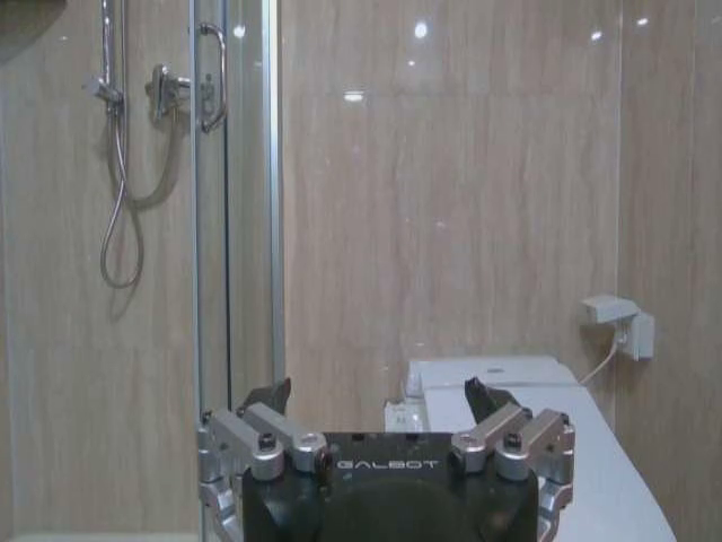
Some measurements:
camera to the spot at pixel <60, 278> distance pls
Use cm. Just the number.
114.7
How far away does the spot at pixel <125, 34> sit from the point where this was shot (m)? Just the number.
1.154
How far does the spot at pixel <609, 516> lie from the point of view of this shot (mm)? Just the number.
671
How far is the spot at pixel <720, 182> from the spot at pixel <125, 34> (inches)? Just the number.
65.8
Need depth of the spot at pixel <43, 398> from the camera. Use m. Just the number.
1.137
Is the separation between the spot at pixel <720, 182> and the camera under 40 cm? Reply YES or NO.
NO
